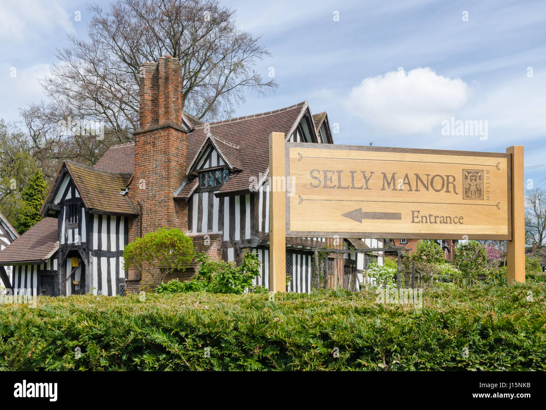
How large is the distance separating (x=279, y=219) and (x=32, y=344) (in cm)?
243

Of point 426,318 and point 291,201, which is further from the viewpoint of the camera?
point 291,201

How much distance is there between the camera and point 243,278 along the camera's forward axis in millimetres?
10975

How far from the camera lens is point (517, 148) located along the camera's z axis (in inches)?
212

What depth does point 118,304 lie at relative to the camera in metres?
4.37

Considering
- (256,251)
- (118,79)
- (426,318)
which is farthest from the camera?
(118,79)

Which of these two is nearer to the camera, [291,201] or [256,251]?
[291,201]

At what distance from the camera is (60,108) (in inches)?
1136

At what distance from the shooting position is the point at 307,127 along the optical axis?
56.8 feet

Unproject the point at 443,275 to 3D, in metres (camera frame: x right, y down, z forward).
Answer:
(6.75, 2.78, 18.40)

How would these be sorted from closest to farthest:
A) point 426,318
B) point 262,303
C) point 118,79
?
point 426,318 < point 262,303 < point 118,79

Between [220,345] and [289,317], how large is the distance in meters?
0.53

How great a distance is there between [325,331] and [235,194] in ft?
39.9

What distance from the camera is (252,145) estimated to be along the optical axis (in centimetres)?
1712

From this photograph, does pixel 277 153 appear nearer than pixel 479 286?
Yes

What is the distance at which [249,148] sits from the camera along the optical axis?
17030 millimetres

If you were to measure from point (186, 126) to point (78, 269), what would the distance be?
23.7ft

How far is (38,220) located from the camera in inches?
1204

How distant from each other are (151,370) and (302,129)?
14.4m

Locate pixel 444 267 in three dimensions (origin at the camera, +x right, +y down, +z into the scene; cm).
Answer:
(792, 286, 2144)

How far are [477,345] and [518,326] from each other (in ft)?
1.03

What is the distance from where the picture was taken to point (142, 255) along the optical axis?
15.0 m

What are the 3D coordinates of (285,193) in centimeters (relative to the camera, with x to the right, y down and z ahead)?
(12, -12, 470)
